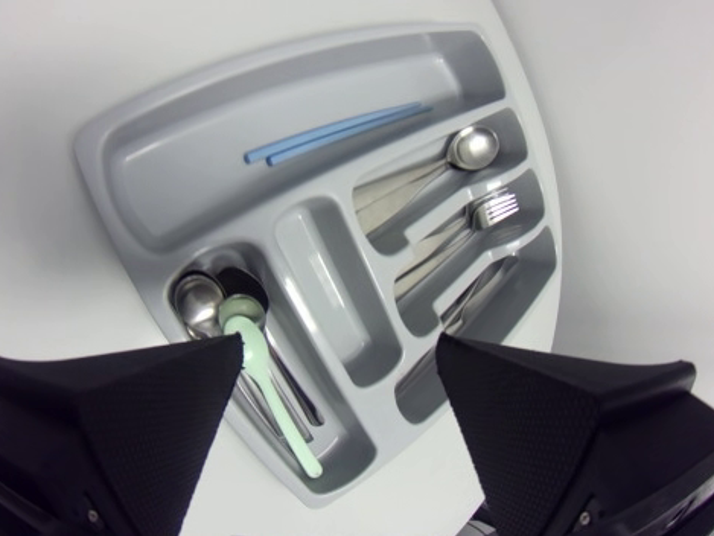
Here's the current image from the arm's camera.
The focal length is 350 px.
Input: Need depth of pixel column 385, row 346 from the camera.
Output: 23.6 centimeters
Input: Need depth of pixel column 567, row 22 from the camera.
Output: 34.8 centimeters
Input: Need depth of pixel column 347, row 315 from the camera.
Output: 23.9 centimeters
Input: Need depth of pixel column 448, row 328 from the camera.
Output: 31.1 centimeters
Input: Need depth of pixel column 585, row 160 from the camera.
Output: 45.3 centimeters
